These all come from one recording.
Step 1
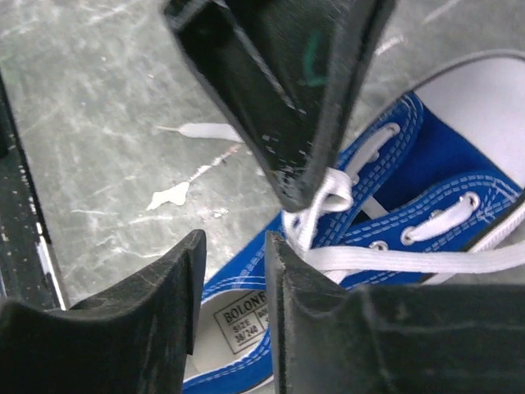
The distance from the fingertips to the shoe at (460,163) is 4 inches.
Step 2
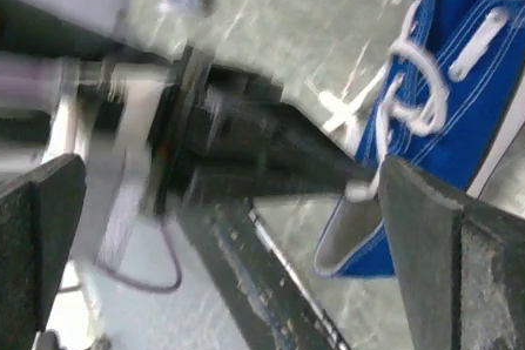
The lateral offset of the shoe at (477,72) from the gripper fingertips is 5 inches to the right.
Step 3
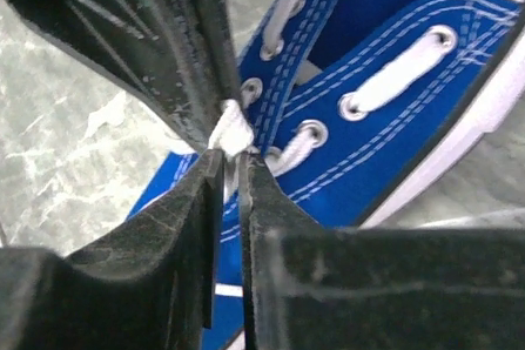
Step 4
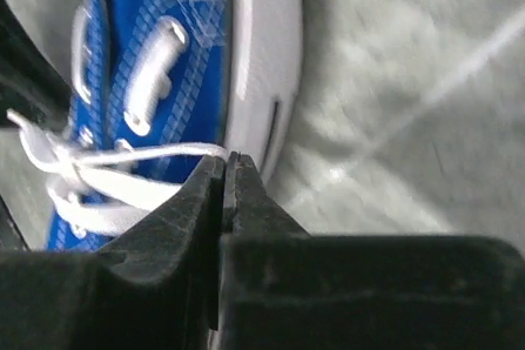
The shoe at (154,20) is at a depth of 6 inches.
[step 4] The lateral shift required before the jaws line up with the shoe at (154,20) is 1 inch to the left.
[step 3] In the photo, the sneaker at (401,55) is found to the right of the gripper.
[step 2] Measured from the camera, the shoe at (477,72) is 11 inches away.
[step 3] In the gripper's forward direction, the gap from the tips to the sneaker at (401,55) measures 1 inch.
